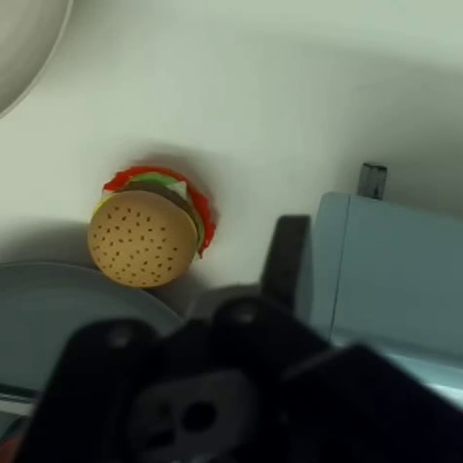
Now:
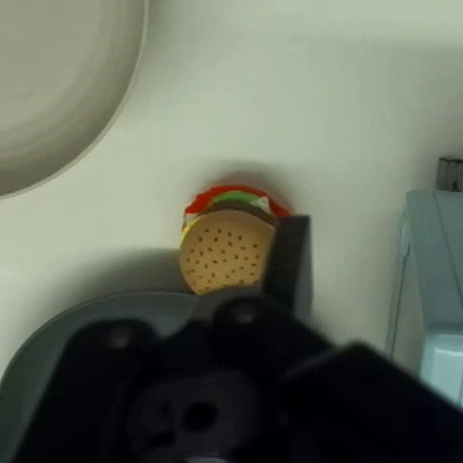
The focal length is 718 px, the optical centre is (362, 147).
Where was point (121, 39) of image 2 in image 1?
[50, 8]
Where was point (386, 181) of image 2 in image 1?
[307, 180]
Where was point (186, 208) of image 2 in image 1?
[104, 184]
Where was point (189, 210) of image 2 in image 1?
[107, 187]
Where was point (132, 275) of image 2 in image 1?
[46, 245]
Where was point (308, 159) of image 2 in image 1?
[232, 149]
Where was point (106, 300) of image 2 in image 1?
[15, 267]
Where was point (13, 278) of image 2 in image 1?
out of view
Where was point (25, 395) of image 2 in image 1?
out of view
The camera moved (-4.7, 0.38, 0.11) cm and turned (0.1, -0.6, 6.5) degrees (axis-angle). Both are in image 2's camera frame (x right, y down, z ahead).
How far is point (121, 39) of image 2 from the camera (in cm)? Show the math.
Match in image 1: (50, 8)
Lens distortion: small
Corrected for the turn = (50, 8) rotated by (-0.1, 0.6, -6.5) degrees = (45, 46)
Shift in x = 45 - 121 = -76 px
Pixels from centre = 45 - 362 = -317 px
Depth = (focal length * move right - pixels from centre * move ahead) / shift = (718 * (-4.7) - (-317) * 0.11) / (-76) = (-3374.6 - (-34.87)) / (-76) = -3339.73 / (-76) = 43.9 cm
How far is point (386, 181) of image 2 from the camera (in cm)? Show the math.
Match in image 1: (307, 180)
Lens distortion: small
Corrected for the turn = (307, 180) rotated by (-0.1, 0.6, -6.5) degrees = (319, 187)
Shift in x = 319 - 386 = -67 px
Pixels from centre = 319 - 362 = -43 px
Depth = (focal length * move right - pixels from centre * move ahead) / shift = (718 * (-4.7) - (-43) * 0.11) / (-67) = (-3374.6 - (-4.73)) / (-67) = -3369.87 / (-67) = 50.3 cm
